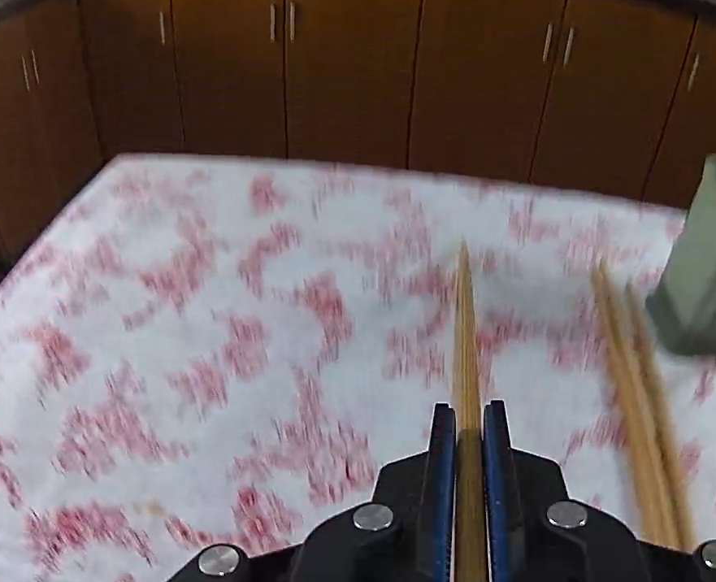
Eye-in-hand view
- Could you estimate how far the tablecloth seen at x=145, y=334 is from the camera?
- I'd say 271 mm.
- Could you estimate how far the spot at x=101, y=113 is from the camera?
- I'd say 1549 mm.
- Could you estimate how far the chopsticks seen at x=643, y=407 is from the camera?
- I'd say 223 mm.
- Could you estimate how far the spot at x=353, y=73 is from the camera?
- I'd say 1331 mm.
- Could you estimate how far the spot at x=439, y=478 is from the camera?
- I'd say 90 mm.
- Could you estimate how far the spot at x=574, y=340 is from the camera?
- I'd say 264 mm.
